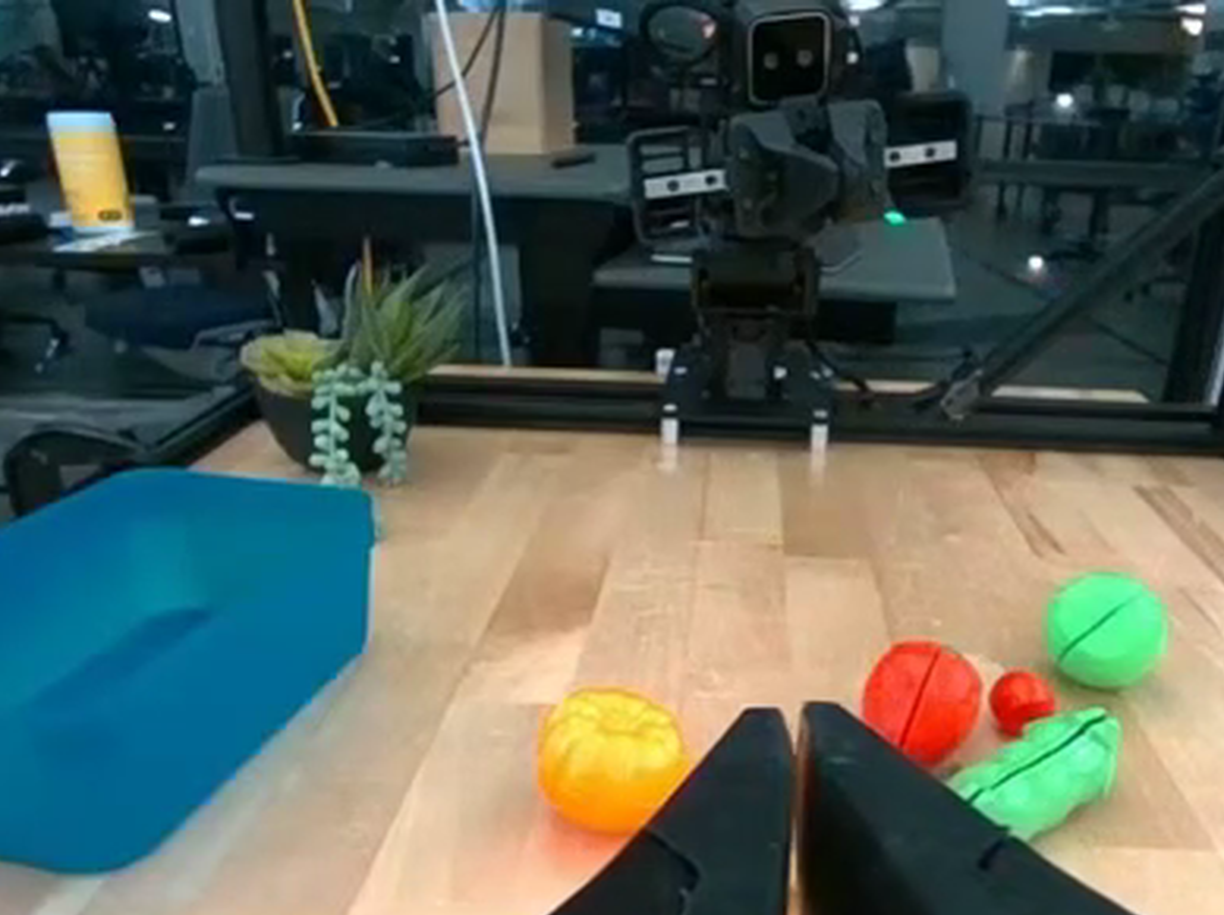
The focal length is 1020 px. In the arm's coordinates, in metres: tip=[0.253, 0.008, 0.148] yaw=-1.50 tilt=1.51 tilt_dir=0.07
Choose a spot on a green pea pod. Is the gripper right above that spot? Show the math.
Green pea pod: pixel (1049, 771)
Spot straight below the gripper: below the picture
Error right in the picture: about 0.112 m
Error up in the picture: about 0.194 m
Picture right, in the arm's axes = (cos(yaw), sin(yaw)) = (cos(-1.50), sin(-1.50)) = (0.071, -0.997)
Picture up, in the arm's axes = (-sin(yaw), cos(yaw)) = (0.997, 0.071)
Move = error right * picture right + error up * picture up = 0.112 * (0.071, -0.997) + 0.194 * (0.997, 0.071) = (0.201, -0.098) m
New position = tip + move = (0.253, 0.008) + (0.201, -0.098) = (0.454, -0.090) m
Length of the move = sqrt(0.201^2 + (-0.098)^2) = 0.224 m
Lined up (within 0.02 m)? 0.224 >= 0.02, so no
